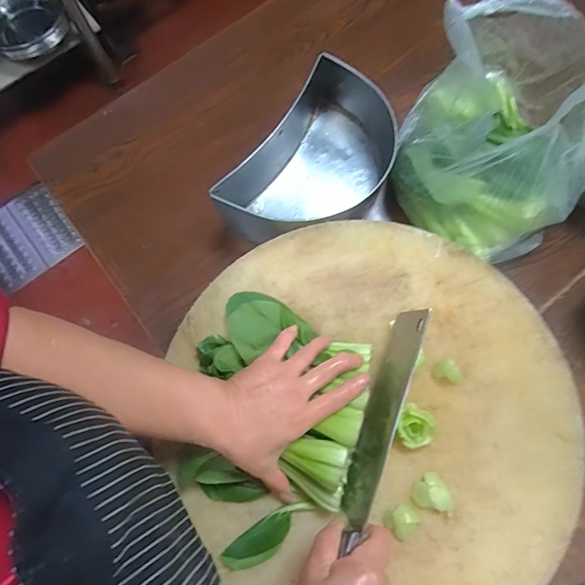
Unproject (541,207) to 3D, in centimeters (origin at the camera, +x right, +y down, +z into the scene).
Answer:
(25.9, -8.8, 43.4)

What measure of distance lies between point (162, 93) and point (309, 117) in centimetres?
21.0

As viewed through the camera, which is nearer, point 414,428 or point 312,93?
point 414,428

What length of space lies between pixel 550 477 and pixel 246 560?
28.8cm

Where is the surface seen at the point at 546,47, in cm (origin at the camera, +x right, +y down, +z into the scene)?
(27.5, -26.5, 45.2)

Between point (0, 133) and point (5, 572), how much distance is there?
5.149 ft

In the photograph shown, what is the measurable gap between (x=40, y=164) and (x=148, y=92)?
7.09 inches

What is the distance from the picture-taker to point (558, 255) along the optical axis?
52.9 centimetres

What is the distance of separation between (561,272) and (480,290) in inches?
6.75

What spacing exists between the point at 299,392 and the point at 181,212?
1.005ft

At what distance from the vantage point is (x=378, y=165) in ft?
1.806

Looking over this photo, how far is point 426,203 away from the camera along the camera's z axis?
0.494 meters

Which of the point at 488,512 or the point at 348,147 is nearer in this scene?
the point at 488,512

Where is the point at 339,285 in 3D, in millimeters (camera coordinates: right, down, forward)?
(50, -8, 442)

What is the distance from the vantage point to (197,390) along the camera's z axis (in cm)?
33.3

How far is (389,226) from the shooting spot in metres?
0.447

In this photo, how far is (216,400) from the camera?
33.8 centimetres

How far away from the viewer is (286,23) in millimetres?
605

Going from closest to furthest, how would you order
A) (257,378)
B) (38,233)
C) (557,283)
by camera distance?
(257,378), (557,283), (38,233)

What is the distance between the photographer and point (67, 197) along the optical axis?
1.836 ft

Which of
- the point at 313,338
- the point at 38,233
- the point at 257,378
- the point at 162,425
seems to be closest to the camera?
the point at 162,425

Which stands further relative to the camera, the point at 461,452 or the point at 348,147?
the point at 348,147

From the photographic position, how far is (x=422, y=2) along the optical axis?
62.8 centimetres
